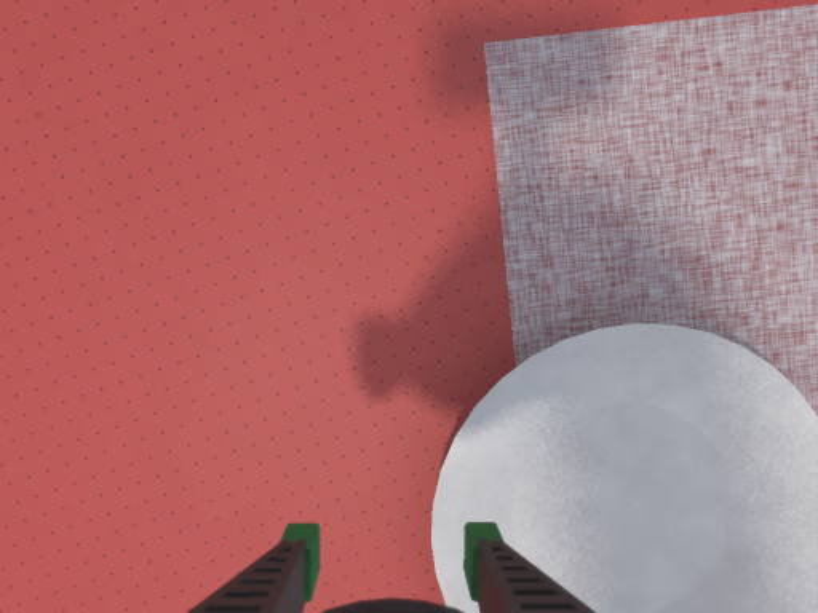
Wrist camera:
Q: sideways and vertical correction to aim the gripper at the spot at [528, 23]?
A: 7.4 cm right, 22.9 cm up
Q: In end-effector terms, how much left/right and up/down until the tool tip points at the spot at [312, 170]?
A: 4.5 cm left, 15.0 cm up
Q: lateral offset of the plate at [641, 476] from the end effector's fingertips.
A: 14.4 cm right
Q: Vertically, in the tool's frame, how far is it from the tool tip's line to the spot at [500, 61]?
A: 20.9 cm up
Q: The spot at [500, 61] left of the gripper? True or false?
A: false
